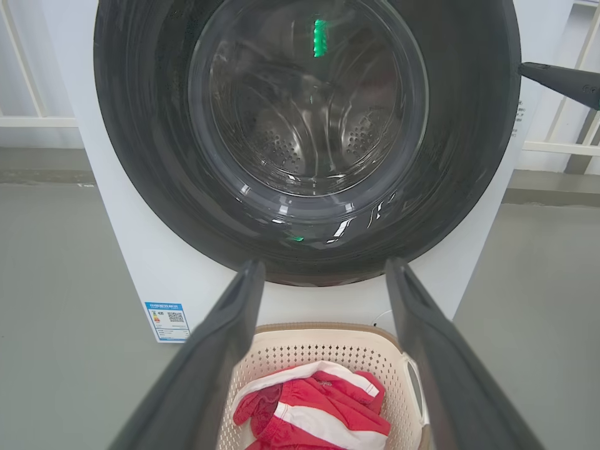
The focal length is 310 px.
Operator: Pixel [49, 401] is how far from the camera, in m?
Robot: about 0.512 m
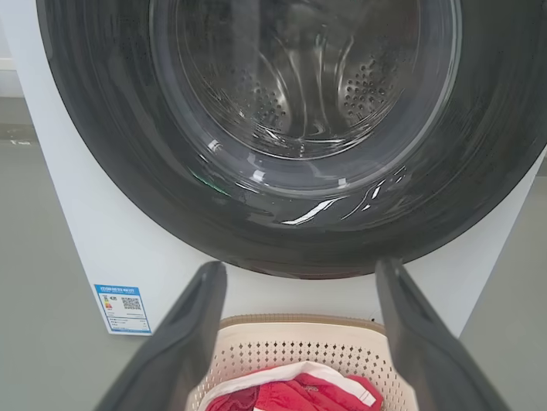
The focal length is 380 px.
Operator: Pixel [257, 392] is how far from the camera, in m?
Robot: about 0.485 m
